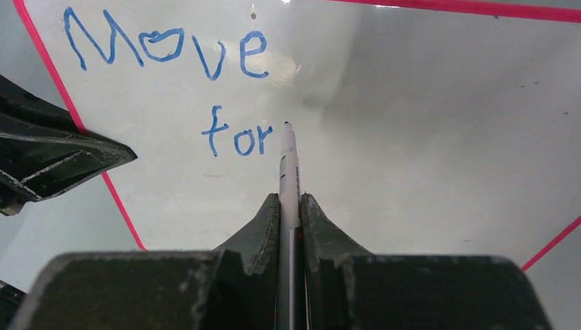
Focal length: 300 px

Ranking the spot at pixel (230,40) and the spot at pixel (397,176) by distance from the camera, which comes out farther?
spot at pixel (397,176)
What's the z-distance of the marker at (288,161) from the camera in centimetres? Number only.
15.3
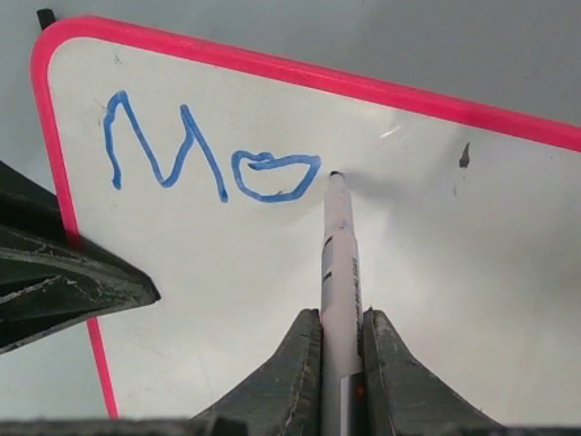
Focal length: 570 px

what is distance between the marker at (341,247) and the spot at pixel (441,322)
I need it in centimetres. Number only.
7.5
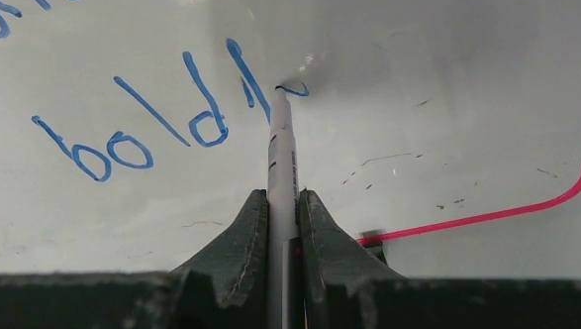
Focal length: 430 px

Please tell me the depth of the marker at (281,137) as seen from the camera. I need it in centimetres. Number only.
14.9
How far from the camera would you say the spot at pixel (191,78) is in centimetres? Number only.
17.6
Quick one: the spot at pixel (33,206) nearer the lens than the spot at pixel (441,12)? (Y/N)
N
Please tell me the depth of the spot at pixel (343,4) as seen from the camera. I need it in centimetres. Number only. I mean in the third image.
15.1
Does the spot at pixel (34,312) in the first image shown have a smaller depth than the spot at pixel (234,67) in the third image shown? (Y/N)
Y
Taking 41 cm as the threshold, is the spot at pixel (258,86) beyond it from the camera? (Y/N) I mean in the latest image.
N
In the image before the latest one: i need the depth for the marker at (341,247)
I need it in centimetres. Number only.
14.8
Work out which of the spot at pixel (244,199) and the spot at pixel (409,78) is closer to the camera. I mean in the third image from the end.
spot at pixel (409,78)
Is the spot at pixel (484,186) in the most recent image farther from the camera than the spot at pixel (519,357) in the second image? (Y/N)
Y
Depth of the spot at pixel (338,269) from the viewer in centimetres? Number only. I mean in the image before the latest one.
14.2
